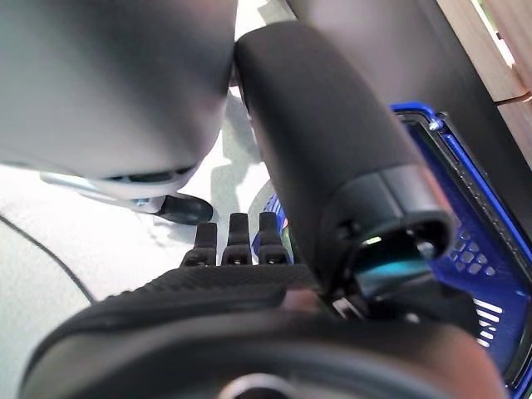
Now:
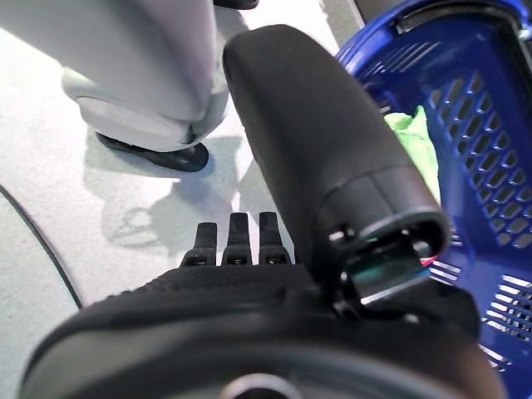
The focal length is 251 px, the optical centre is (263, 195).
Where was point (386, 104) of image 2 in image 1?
hidden
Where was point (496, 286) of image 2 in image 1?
hidden
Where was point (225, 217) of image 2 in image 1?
hidden
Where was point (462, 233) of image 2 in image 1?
hidden
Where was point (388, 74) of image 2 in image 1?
hidden
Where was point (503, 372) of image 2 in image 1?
hidden
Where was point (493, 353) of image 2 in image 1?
hidden
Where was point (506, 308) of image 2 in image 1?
hidden
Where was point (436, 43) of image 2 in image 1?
hidden
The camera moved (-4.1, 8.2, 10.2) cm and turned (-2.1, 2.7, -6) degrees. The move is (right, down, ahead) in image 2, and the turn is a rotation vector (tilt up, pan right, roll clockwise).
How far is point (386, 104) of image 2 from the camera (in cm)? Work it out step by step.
In image 1: hidden, so can't triangulate
Estimated depth ≈ 37.9 cm
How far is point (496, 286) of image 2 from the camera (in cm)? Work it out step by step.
In image 1: hidden, so can't triangulate
Estimated depth ≈ 37.8 cm
